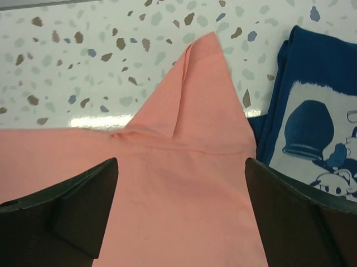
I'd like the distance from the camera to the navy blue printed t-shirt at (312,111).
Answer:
11.2 inches or so.
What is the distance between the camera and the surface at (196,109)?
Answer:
That's 13.1 inches.
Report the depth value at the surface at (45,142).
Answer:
I'd say 14.5 inches.
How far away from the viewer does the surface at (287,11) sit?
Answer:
It's 12.3 inches away.
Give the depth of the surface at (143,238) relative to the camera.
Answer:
I'd estimate 14.0 inches.
